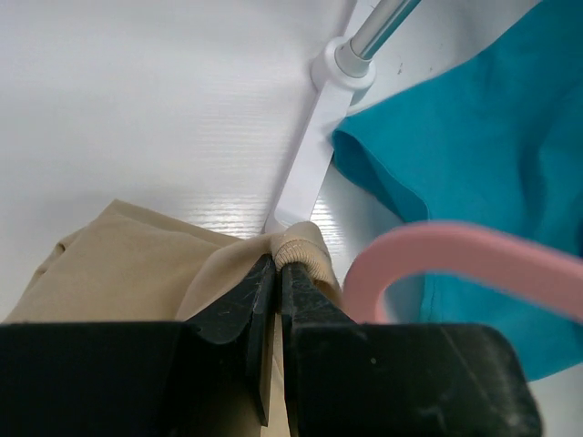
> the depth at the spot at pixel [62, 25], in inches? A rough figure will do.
Approximately 11 in.
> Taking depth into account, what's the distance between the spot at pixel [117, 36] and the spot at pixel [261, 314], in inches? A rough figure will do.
Approximately 12 in.
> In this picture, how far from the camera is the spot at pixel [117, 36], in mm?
Approximately 285 mm.
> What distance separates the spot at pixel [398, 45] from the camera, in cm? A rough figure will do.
Approximately 39 cm.
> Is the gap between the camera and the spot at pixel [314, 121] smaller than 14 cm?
No.
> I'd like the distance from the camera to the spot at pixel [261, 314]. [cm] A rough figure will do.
Approximately 9 cm.
